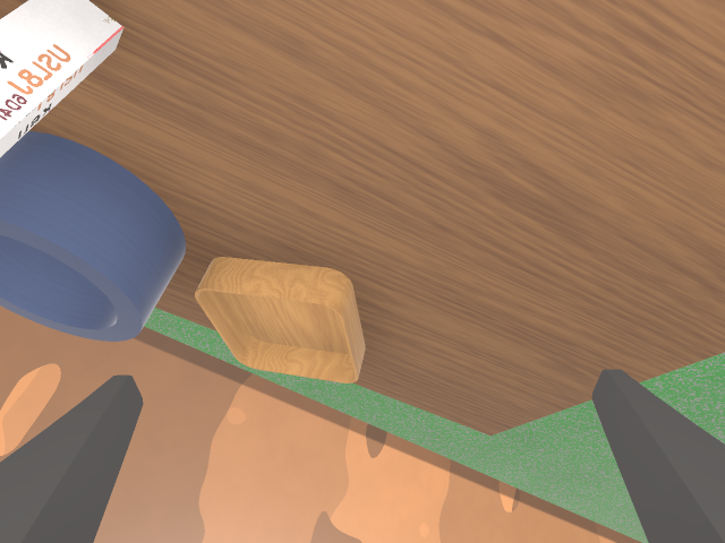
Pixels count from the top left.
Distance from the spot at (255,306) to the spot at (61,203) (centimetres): 11.9
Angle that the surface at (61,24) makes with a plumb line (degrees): 0
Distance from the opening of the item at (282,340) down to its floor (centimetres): 2.0
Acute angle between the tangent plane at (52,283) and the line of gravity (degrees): 0
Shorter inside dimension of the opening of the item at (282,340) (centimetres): 7.9
